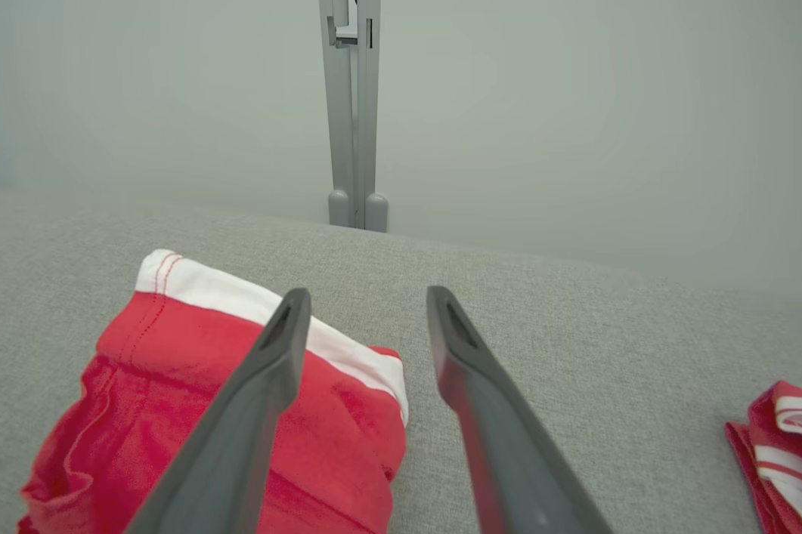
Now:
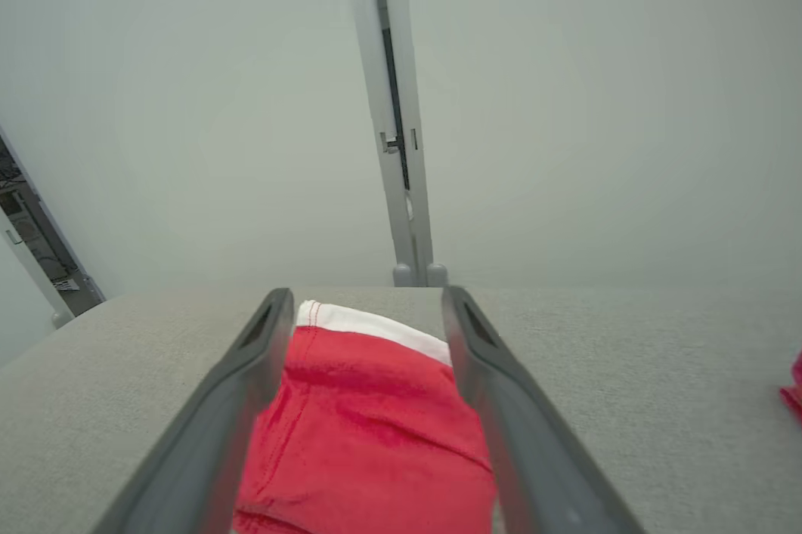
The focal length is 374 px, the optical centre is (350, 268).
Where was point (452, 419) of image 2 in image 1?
[334, 467]
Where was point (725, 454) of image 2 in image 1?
[656, 502]
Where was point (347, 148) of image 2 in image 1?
[284, 31]
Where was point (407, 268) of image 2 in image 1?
[344, 196]
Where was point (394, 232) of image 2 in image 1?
[334, 150]
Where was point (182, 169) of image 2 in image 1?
[67, 27]
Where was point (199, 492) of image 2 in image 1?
on the gripper
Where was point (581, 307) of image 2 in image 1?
[526, 282]
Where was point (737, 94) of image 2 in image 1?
[745, 51]
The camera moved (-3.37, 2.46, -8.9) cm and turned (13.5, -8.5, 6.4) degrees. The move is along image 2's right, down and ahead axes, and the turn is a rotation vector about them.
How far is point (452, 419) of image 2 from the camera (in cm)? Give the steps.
In image 1: (334, 467)
Lens distortion: small
Corrected for the turn = (334, 467) rotated by (-13.5, 8.5, -6.4) degrees = (424, 599)
Disparity in y = 599 − 419 = 180 px
Pixels from centre = 599 − 268 = 331 px
Depth = (focal length × move down − pixels from centre × move ahead) ÷ disparity = (374 × 2.46 − 331 × (-8.9)) ÷ 180 = (920.04 − (-2945.9)) ÷ 180 = 3865.94 ÷ 180 = 21.5 cm
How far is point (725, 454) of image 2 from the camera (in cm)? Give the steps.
In image 1: (656, 502)
Lens distortion: too large to triangulate
Estimated depth ≈ 21.8 cm
